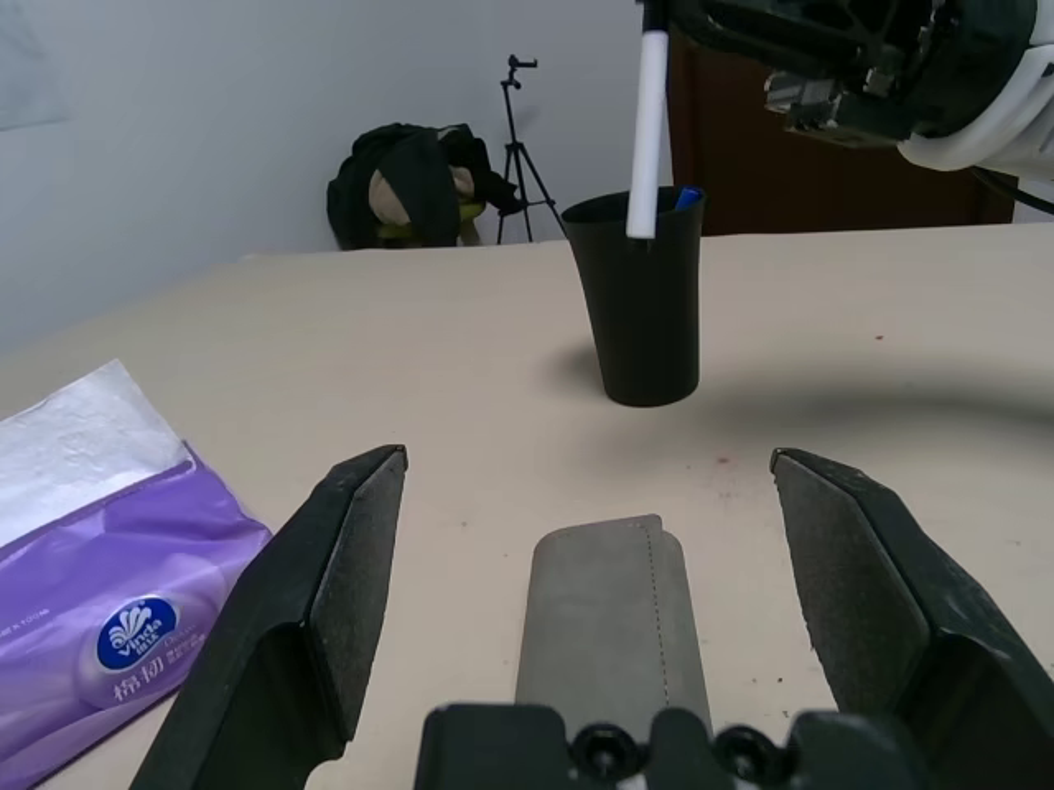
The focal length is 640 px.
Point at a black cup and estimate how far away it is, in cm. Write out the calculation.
Position in the image: (638, 283)
Endpoints: (585, 297), (697, 297)
Apparent span = 697 - 585 = 112 px
Actual span ≈ 6.4 cm
Distance from the camera = focal length * actual span / apparent span = 640 * 6.4 / 112 = 36.6 cm
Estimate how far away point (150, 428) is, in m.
0.271
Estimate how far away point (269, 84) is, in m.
1.561
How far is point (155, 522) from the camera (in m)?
0.257
